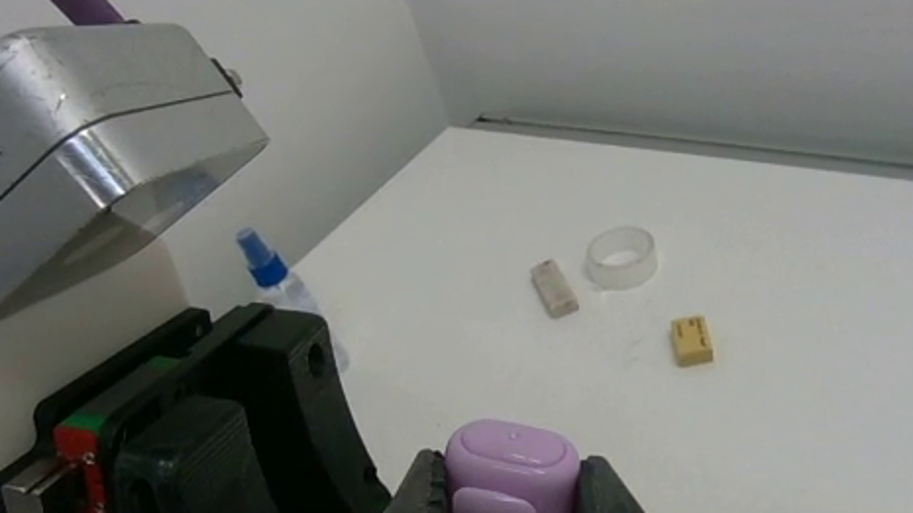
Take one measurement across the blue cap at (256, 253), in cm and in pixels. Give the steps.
True span ≈ 4.2 cm
Opposite edges: (241, 230), (277, 284)
Span in pixels = √((277 − 241)² + (284 − 230)²) = 65 px
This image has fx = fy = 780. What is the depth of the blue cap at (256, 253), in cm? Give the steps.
Depth = focal length × true span ÷ span in pixels = 780 × 4.2 ÷ 65 = 50.4 cm
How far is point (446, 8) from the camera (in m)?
0.817
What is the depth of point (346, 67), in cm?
80.9
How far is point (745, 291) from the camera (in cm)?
52.2
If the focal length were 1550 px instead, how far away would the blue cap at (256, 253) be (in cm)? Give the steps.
Depth = focal length × true span ÷ span in pixels = 1550 × 4.2 ÷ 65 = 100.2 cm
